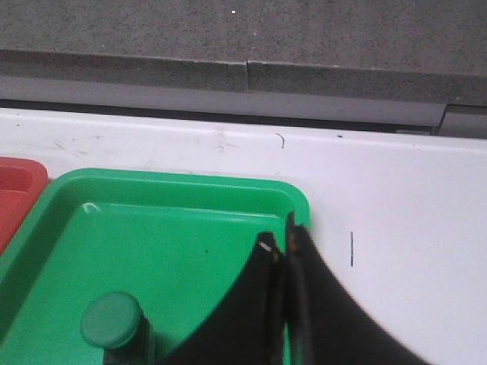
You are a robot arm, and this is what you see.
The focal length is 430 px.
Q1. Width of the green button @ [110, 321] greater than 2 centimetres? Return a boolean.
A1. True

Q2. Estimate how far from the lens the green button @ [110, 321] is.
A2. About 276 millimetres

